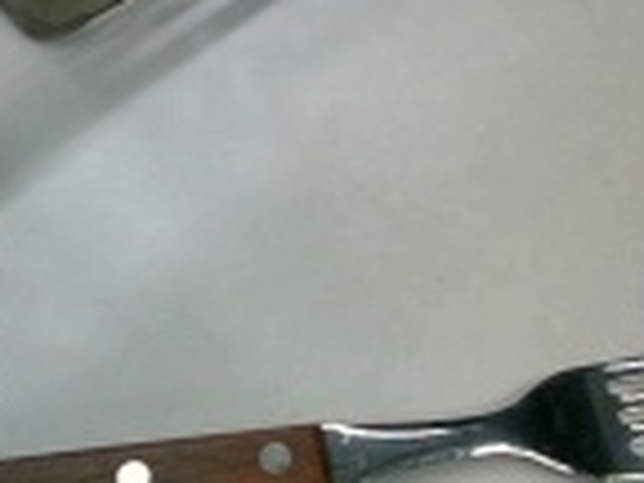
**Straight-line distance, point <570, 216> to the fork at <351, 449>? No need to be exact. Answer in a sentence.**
From point <570, 216> to the fork at <351, 449> it is 82 millimeters.

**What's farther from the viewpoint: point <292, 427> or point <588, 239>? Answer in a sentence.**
Between point <588, 239> and point <292, 427>, the one that lies farther from the camera is point <588, 239>.

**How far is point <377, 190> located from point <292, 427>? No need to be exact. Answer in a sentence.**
The actual distance between point <377, 190> and point <292, 427> is close to 65 millimeters.

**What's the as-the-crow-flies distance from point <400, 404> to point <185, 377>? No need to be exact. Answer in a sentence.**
Taking depth into account, point <400, 404> and point <185, 377> are 45 millimeters apart.

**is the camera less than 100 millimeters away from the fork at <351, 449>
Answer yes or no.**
No.

